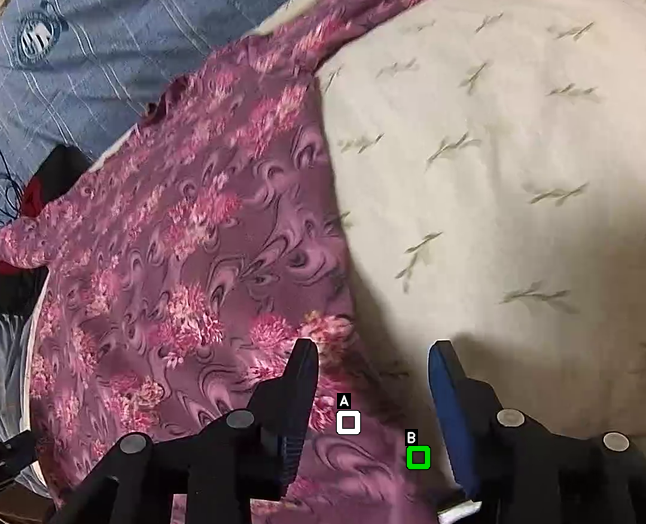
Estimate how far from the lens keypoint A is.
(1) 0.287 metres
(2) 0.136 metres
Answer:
2
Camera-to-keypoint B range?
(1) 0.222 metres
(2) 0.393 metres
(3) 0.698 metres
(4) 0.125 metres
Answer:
4
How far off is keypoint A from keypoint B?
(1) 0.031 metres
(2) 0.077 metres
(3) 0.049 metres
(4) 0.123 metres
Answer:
1
